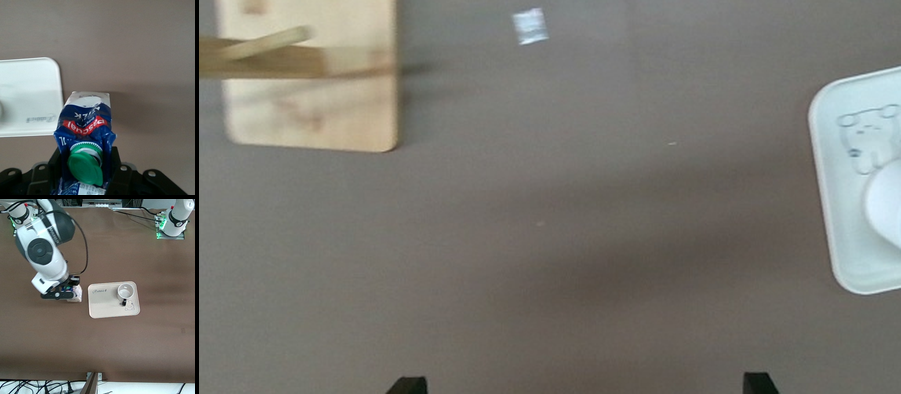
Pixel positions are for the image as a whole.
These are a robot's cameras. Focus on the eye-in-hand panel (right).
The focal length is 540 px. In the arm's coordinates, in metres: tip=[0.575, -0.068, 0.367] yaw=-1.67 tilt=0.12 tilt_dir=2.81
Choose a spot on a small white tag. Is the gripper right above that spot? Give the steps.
Small white tag: pixel (530, 28)
Where the gripper would land: (622, 169)
Gap right in the picture ≈ -0.084 m
Gap up in the picture ≈ 0.138 m
Picture right, in the arm's axes = (cos(yaw), sin(yaw)) = (cos(-1.67), sin(-1.67)) = (-0.099, -0.995)
Picture up, in the arm's axes = (-sin(yaw), cos(yaw)) = (0.995, -0.099)
Move = gap right · picture right + gap up · picture up = -0.084 · (-0.099, -0.995) + 0.138 · (0.995, -0.099) = (0.146, 0.070) m
Target = tip + move = (0.575, -0.068) + (0.146, 0.070) = (0.721, 0.002) m
Distance to move = √(0.146² + 0.070²) = 0.162 m
Lined up (within 0.02 m)? 0.162 ≥ 0.02, so no
